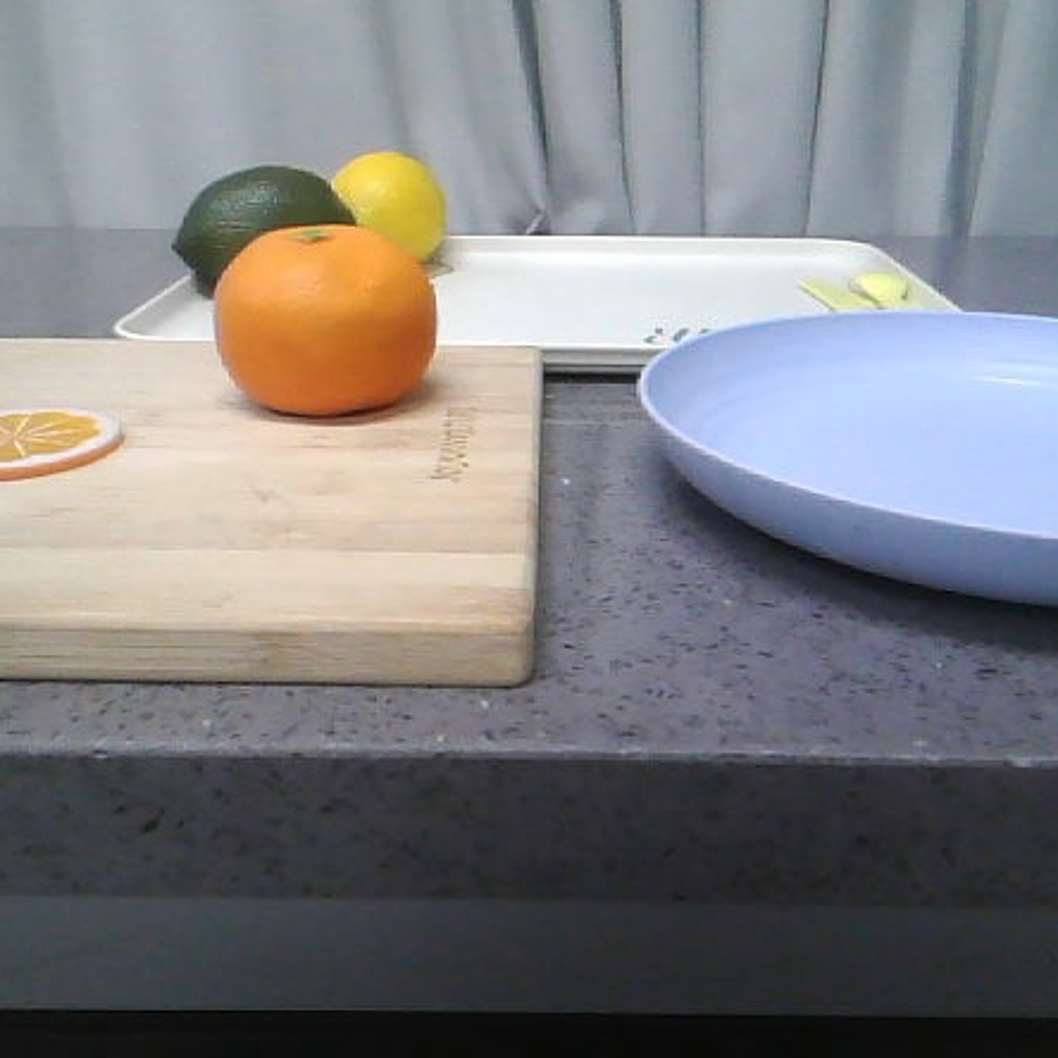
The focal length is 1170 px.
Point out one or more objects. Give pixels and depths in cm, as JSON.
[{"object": "orange fruit", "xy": [313, 320], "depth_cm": 36.2}, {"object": "grey curtain", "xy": [532, 113], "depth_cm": 79.9}, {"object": "dark green lime", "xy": [237, 208], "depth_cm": 58.4}, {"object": "yellow lemon", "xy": [387, 194], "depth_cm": 63.8}, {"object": "yellow plastic spoon", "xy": [882, 289], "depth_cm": 60.1}]
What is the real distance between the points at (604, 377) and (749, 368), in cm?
6.8
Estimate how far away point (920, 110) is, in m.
0.81
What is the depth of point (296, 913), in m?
0.28
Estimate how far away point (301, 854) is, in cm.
25.4
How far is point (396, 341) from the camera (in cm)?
37.8
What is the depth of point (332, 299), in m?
0.36
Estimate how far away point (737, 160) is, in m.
0.81
